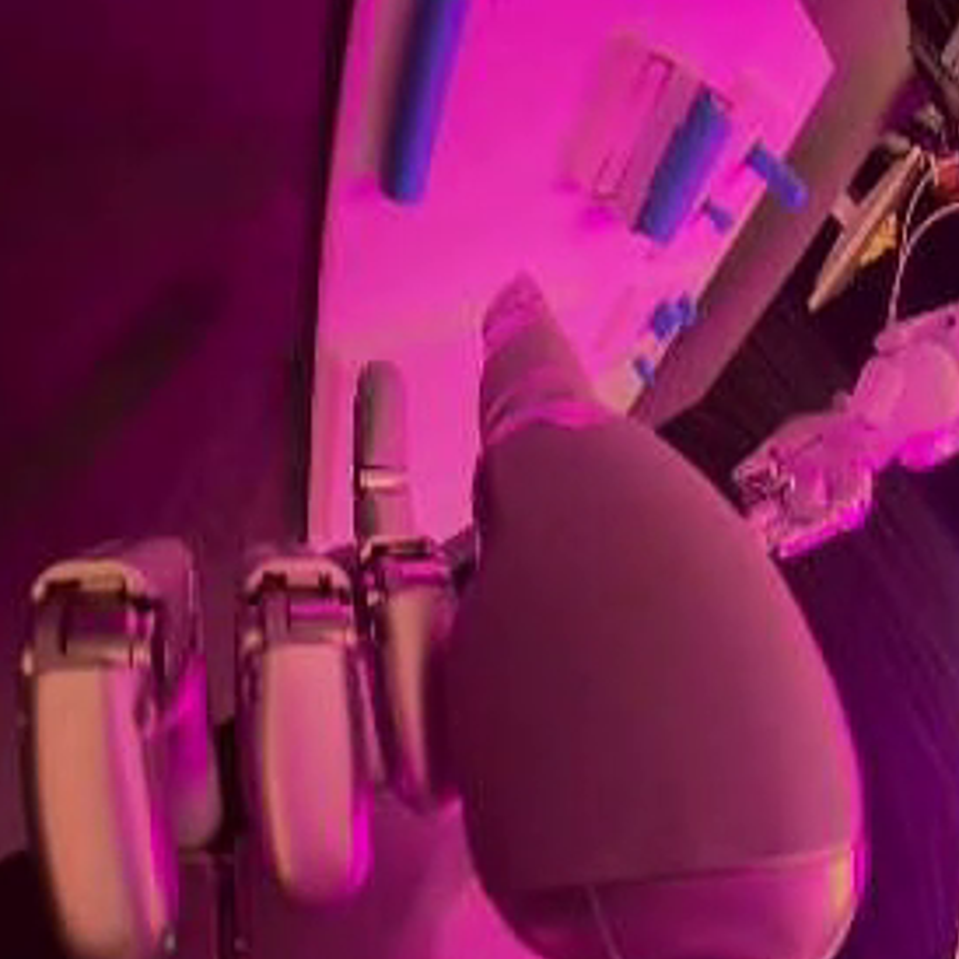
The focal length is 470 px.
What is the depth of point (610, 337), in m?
0.328
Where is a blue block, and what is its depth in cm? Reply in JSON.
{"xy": [698, 141], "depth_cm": 16.7}
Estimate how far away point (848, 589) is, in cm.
138.3
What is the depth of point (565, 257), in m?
0.219
